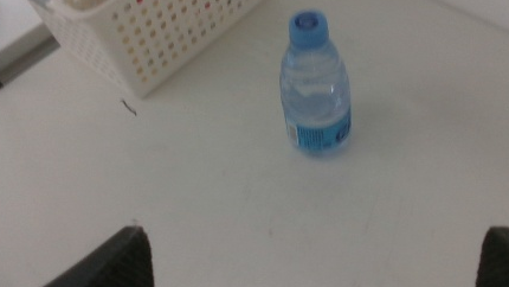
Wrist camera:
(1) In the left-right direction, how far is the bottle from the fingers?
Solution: Right by 0.8 inches
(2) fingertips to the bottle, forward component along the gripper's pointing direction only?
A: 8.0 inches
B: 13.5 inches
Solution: B: 13.5 inches
